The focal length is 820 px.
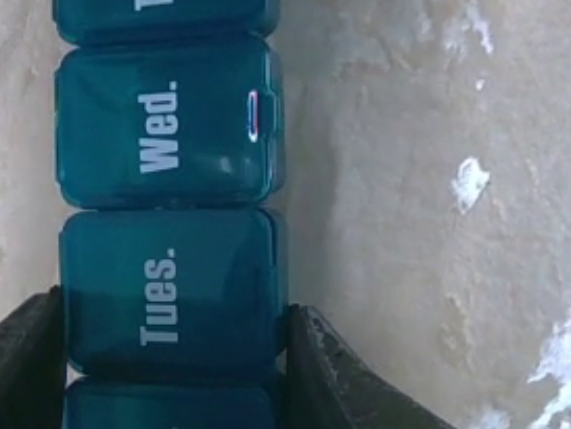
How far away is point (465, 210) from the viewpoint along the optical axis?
0.169 metres

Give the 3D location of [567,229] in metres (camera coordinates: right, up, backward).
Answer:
(0.055, -0.003, -0.165)

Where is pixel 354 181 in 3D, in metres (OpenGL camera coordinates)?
(0.014, 0.007, -0.172)

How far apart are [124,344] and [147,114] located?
0.039 m

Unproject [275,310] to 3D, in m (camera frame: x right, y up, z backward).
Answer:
(-0.002, -0.015, -0.132)

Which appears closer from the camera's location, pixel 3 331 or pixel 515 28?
pixel 3 331

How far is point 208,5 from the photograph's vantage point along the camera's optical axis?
0.134 meters

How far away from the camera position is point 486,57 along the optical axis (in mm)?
169

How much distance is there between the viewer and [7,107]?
18.4cm

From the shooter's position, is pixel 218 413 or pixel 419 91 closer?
pixel 218 413

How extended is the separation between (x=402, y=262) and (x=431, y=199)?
14 millimetres

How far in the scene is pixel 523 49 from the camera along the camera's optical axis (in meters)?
0.168

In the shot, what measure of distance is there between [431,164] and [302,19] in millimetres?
41

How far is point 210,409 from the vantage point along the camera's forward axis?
133 mm

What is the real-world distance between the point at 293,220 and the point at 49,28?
7.2 cm

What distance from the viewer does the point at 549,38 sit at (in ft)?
0.548

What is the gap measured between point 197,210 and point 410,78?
61 mm

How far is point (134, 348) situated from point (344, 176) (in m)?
0.060

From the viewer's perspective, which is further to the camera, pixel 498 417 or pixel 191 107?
pixel 498 417

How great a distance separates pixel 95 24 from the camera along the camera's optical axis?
138mm

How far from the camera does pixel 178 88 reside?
0.135 m
